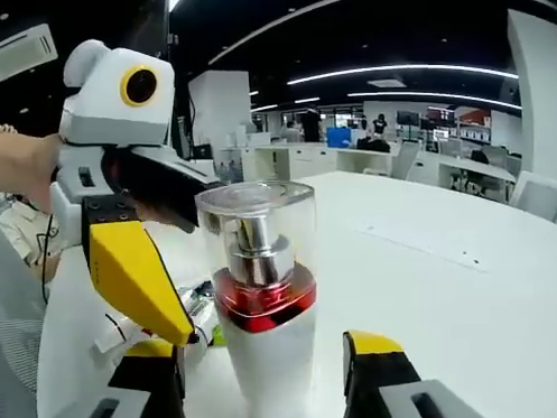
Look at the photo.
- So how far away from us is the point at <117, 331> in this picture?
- 18.0 cm or so.
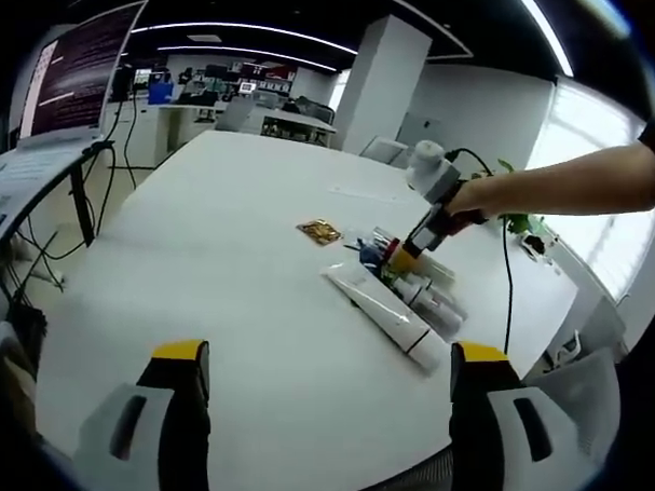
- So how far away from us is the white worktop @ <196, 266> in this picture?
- 25.7 cm or so.
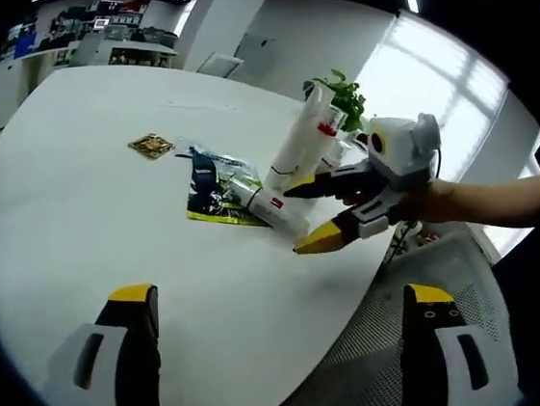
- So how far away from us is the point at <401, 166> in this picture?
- 17.1 cm or so.
